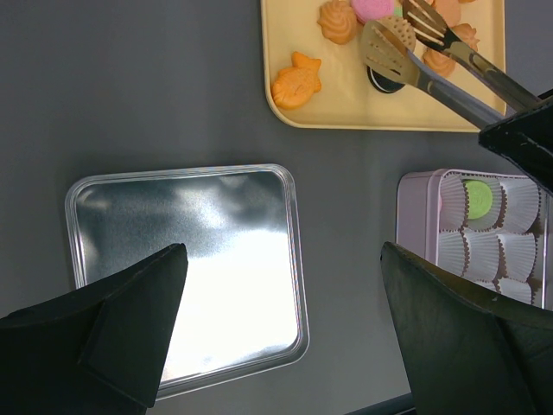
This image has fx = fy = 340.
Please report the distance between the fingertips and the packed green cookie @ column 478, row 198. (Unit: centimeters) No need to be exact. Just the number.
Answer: 31
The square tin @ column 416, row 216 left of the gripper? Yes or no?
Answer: No.
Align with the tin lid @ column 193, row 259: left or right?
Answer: left
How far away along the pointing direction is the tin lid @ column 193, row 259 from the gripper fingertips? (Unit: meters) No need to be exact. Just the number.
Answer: 0.07
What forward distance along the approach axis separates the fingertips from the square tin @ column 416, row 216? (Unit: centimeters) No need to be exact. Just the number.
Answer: 13
